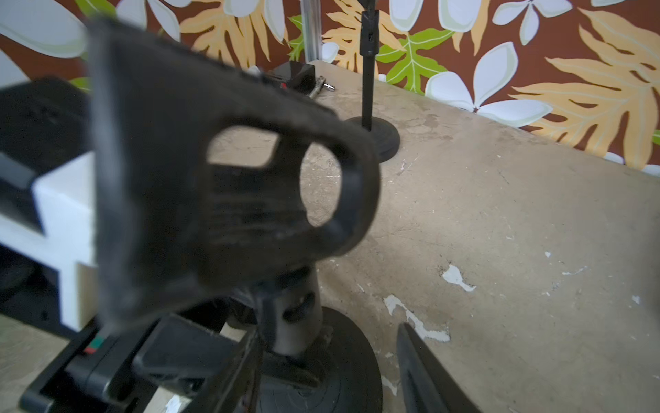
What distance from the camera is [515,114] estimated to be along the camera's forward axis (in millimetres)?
437

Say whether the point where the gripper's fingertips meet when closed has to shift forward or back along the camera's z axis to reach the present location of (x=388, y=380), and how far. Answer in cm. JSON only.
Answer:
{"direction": "forward", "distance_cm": 9.4}

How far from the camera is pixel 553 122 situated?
405mm

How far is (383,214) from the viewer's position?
29.8 cm

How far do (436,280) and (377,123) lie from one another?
0.258 meters

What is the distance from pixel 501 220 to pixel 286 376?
29.7cm

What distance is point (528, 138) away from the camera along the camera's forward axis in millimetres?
391

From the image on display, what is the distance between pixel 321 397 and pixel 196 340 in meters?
0.108

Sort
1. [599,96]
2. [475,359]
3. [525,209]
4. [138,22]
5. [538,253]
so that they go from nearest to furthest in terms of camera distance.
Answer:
[475,359] → [538,253] → [525,209] → [599,96] → [138,22]

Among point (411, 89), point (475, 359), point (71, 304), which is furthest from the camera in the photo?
point (411, 89)

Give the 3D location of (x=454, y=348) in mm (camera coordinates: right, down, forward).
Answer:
(109, 115, 201)

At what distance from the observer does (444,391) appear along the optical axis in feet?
0.202

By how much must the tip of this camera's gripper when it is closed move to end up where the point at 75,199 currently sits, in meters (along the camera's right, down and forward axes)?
(-0.057, -0.052, -0.044)

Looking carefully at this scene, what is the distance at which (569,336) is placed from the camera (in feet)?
0.668

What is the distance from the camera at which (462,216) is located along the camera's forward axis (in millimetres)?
290

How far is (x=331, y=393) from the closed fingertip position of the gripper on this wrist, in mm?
102

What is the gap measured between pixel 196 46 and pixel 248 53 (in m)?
0.124

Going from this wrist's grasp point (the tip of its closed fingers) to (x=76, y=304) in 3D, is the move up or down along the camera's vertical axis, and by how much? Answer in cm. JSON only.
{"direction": "up", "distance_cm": 1.8}

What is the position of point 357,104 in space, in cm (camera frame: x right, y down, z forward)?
(6.1, -20.1, 48.9)

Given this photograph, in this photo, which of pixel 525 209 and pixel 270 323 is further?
pixel 525 209

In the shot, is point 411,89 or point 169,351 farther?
point 411,89

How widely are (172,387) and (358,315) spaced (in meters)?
0.155

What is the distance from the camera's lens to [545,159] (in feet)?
1.166

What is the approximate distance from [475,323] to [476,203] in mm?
150

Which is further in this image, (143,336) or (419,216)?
(419,216)

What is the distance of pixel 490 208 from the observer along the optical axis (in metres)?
0.298

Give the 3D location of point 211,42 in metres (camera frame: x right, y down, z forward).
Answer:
(-0.258, -0.337, 0.511)
